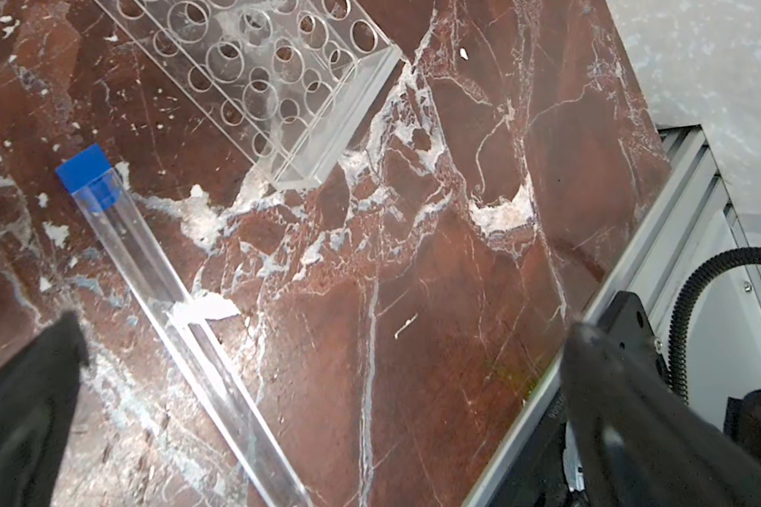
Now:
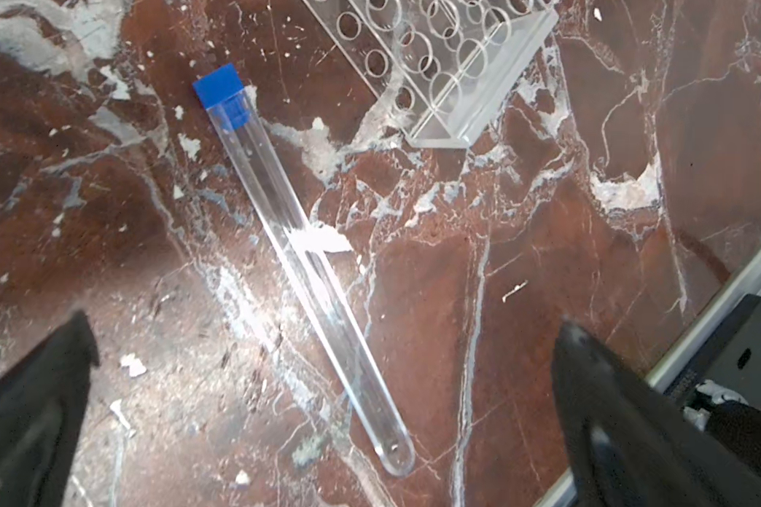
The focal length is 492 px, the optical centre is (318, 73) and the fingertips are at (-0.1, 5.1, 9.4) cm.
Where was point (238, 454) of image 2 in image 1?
out of view
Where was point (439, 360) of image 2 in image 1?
[336, 408]
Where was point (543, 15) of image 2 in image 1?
[388, 52]
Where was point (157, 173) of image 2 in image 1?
[20, 266]
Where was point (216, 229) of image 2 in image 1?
[89, 316]
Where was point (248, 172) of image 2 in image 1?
[121, 252]
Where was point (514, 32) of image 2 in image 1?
[361, 70]
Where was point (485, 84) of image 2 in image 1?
[335, 122]
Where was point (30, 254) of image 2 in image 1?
out of view
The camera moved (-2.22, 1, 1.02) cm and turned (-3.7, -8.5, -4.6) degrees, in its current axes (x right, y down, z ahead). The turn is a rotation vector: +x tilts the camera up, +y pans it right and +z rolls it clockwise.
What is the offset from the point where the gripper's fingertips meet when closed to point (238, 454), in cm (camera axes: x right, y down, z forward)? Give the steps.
Same point in image 1: out of view, so can't triangulate
Depth ≈ 17.0 cm
Right of the camera ≈ -2.8 cm
Down from the camera ≈ 12.4 cm
From the fingertips = (right, down, depth) − fingertips = (-2.8, 12.4, 17.0) − (-0.1, 5.1, 9.4) = (-2.7, 7.3, 7.6) cm
Between the fingers? no
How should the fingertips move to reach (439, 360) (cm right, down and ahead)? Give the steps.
Same point in image 1: (336, 408)
Lens distortion: small
Corrected for the turn = (336, 408) rotated by (3.7, 8.5, 4.6) degrees = (383, 370)
Shift in x = 383 − 439 = -56 px
Pixels from centre = 383 − 318 = 65 px
Depth = (focal length × move right − pixels from centre × move ahead) / shift = (492 × (-2.22) − 65 × 1.02) / (-56) = (-1092.24 − 66.3) / (-56) = -1158.54 / (-56) = 20.7 cm
Right of the camera ≈ 5.1 cm
Down from the camera ≈ 11.3 cm
From the fingertips = (right, down, depth) − fingertips = (5.1, 11.3, 20.7) − (-0.1, 5.1, 9.4) = (5.2, 6.2, 11.3) cm
Between the fingers? no
